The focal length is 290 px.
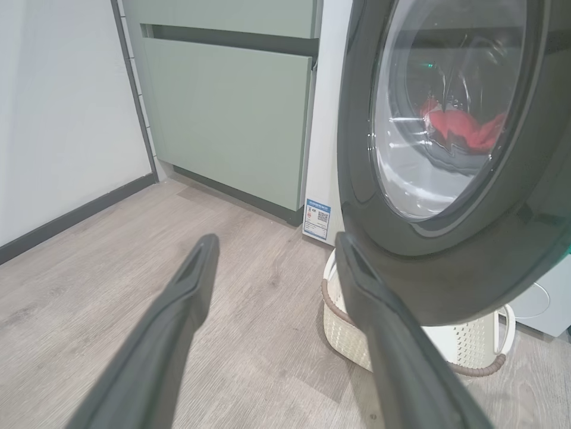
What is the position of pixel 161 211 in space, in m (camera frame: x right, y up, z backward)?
(-0.417, 0.011, -0.987)

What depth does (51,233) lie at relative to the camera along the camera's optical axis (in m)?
0.861

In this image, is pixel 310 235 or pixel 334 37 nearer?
pixel 334 37

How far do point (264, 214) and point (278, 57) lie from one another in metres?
0.485

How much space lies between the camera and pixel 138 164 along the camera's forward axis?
3.433 feet

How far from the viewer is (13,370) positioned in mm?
540

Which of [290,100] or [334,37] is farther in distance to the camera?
[290,100]

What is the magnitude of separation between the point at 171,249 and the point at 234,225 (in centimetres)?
20.3

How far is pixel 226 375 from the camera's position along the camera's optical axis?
0.550 m

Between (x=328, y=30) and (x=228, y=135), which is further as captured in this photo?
(x=228, y=135)

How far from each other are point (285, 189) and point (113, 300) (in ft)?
1.684

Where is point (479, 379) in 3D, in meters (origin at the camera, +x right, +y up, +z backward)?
(0.386, -0.327, -0.548)

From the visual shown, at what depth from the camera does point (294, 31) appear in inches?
23.09

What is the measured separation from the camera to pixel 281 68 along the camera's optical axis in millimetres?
645

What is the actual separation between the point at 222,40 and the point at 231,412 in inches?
30.84

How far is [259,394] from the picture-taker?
52.1 centimetres

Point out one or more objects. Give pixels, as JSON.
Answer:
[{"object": "door glass", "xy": [417, 190]}]

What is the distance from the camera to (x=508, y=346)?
424 mm
